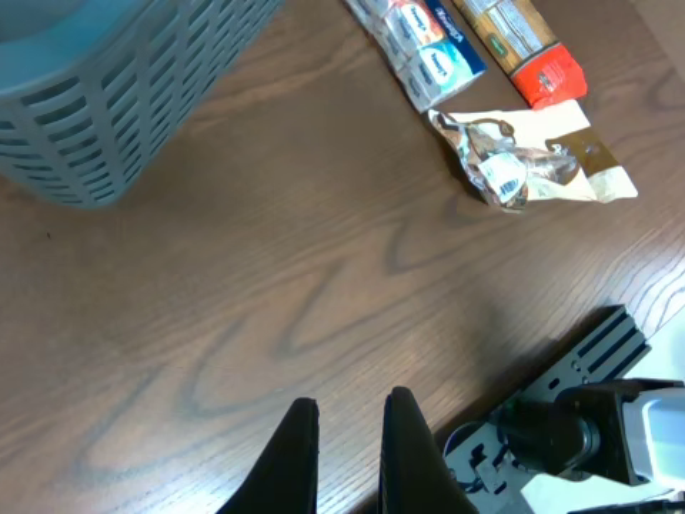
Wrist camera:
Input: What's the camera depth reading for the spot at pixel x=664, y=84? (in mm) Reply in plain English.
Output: It's roughly 681 millimetres from the lens.
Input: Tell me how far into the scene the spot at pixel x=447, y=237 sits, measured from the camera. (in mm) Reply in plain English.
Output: Roughly 507 millimetres.
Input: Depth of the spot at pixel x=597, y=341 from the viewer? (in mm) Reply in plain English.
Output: It's about 510 millimetres away.
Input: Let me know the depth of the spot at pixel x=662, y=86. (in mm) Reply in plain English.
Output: The spot at pixel x=662, y=86 sits about 679 millimetres away.
